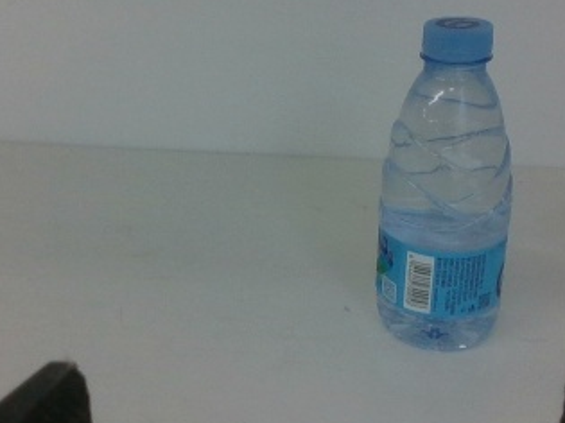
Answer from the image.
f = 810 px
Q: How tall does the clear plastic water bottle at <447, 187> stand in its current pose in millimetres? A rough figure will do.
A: 160
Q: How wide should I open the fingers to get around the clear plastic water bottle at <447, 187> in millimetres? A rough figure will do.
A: 62
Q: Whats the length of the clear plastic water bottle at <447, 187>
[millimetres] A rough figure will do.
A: 163
